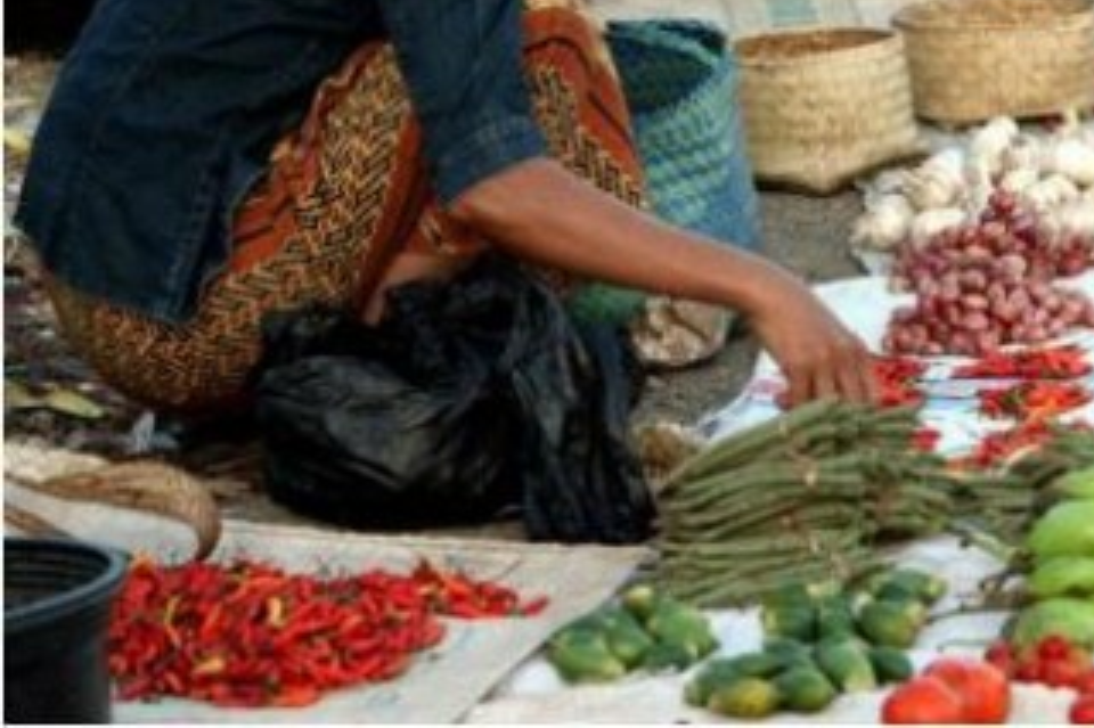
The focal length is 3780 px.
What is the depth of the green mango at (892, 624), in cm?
439.8
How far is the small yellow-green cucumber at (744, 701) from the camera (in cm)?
421.9
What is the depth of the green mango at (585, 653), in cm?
439.8
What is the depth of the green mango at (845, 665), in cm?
428.1
